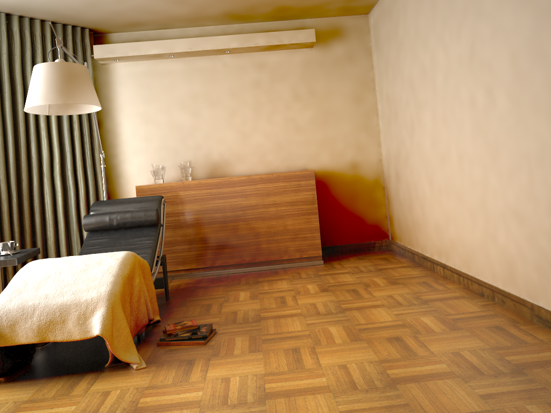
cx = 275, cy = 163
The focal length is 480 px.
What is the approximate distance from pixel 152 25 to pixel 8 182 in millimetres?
1981

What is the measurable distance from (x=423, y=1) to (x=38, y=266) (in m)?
3.13

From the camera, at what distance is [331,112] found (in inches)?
195

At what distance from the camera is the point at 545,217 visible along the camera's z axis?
2290 millimetres

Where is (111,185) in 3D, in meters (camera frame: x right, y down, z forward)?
(-1.66, 0.22, 4.82)

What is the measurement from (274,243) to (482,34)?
2.57m

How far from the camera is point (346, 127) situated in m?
4.96

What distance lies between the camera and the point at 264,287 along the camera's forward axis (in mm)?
3763

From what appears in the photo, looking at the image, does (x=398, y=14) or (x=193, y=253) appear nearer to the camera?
(x=398, y=14)

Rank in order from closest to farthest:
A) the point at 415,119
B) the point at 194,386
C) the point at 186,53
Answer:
the point at 194,386
the point at 415,119
the point at 186,53

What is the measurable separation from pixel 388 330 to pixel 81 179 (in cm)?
317

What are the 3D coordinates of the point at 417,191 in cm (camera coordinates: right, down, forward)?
(120, 23, 403)

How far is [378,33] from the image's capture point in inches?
187

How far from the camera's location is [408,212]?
4301 mm

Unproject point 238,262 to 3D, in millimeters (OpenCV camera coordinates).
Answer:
(-348, 917, 4424)

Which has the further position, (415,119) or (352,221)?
(352,221)

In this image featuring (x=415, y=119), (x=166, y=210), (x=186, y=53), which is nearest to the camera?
(x=415, y=119)

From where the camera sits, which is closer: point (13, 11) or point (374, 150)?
point (13, 11)

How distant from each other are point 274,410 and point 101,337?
58.6 inches

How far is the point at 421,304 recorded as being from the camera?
293 cm

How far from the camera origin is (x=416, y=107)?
3866 mm

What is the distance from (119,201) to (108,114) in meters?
1.34

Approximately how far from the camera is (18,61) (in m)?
4.13
